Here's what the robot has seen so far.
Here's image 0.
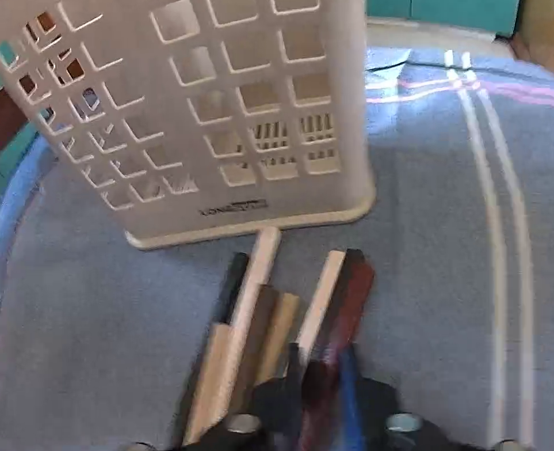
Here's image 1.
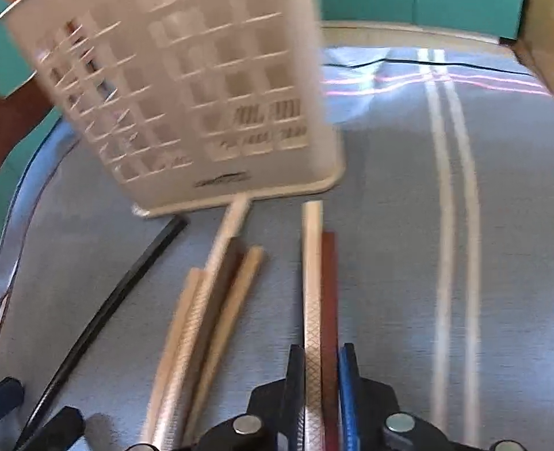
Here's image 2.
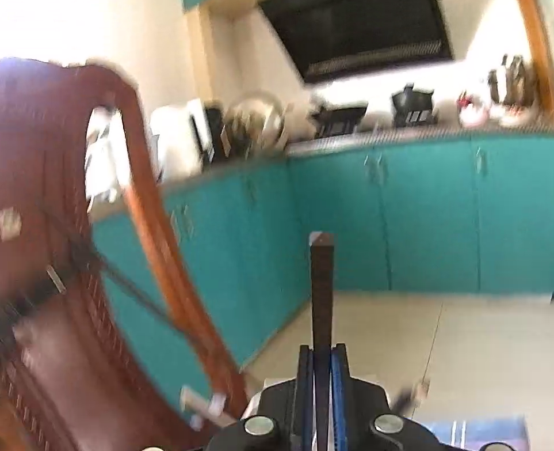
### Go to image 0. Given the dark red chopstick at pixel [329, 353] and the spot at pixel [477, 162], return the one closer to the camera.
the dark red chopstick at pixel [329, 353]

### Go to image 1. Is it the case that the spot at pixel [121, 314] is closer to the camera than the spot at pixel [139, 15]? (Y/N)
N

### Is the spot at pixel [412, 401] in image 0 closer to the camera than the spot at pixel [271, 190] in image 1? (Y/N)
Y

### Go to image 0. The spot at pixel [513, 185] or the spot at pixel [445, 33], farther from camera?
the spot at pixel [445, 33]

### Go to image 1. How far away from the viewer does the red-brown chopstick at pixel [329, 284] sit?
13.8 centimeters

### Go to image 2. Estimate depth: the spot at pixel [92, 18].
128.4 centimeters

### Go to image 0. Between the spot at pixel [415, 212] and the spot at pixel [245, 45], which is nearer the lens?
the spot at pixel [245, 45]

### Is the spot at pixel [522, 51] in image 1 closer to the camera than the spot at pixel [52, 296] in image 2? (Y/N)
N

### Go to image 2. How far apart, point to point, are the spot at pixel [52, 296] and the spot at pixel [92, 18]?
157.1 centimeters

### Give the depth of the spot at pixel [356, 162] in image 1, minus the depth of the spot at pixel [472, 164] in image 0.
4.2 centimeters

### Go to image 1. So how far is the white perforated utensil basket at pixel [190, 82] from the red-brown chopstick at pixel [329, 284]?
10.3 centimeters

